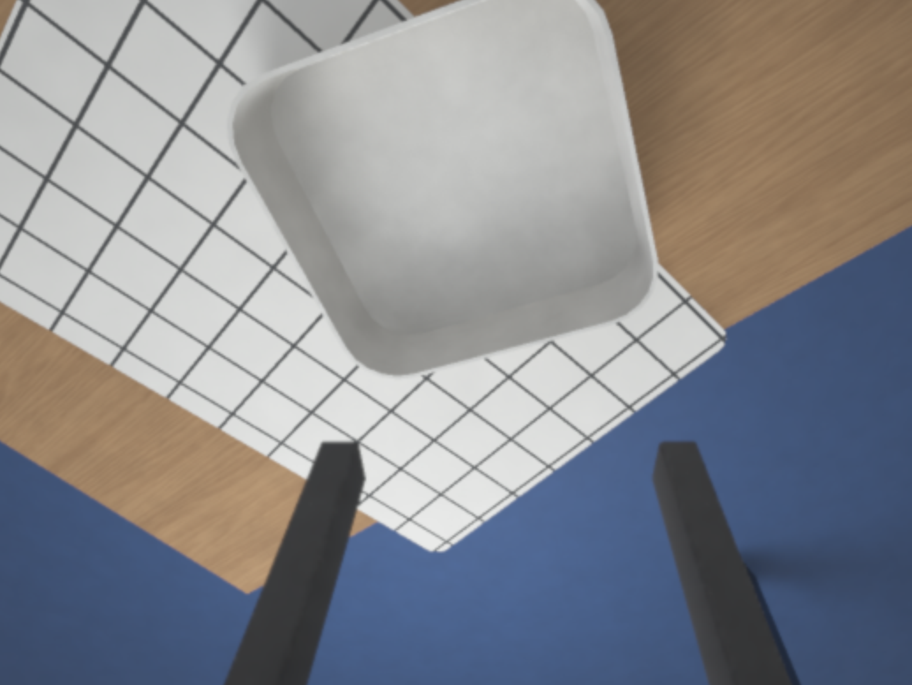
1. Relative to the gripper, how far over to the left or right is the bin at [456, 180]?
left by 1.3 inches
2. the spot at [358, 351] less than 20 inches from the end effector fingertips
yes
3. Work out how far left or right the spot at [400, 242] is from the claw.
left by 2.8 inches
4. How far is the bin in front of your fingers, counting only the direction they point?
~9.2 inches
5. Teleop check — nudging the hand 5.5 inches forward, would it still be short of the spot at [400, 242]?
yes
